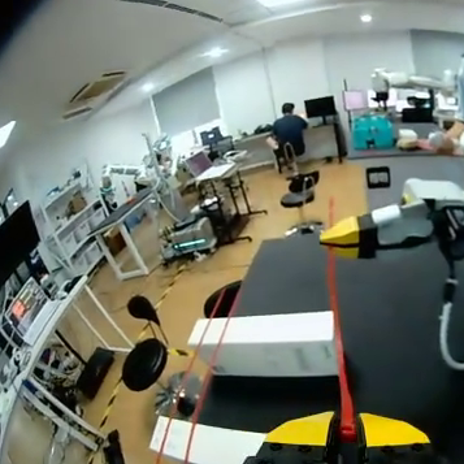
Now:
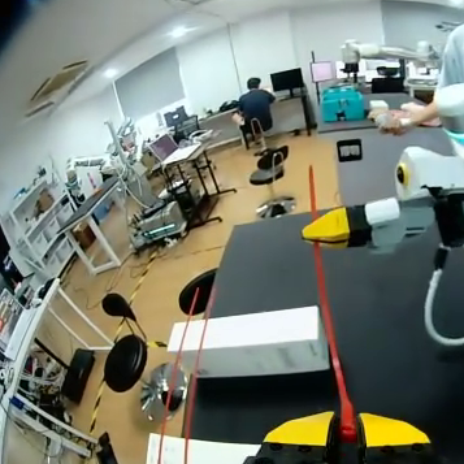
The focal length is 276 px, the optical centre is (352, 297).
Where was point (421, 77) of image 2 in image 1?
[450, 107]
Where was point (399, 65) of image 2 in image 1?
[429, 96]
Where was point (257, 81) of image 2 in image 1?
[291, 106]
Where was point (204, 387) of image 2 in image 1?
[219, 385]
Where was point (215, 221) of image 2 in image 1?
[244, 240]
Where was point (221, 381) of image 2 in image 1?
[237, 380]
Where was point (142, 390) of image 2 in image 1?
[157, 395]
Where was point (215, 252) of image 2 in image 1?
[242, 269]
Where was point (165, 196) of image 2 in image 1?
[197, 212]
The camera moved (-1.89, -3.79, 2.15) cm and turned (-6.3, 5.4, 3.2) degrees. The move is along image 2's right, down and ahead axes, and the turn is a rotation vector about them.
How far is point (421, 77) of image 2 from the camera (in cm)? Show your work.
Same point in image 1: (450, 107)
Lens distortion: too large to triangulate
Estimated depth ≈ 355.0 cm
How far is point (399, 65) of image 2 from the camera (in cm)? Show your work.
Same point in image 1: (429, 96)
Lens distortion: too large to triangulate
Estimated depth ≈ 329.6 cm
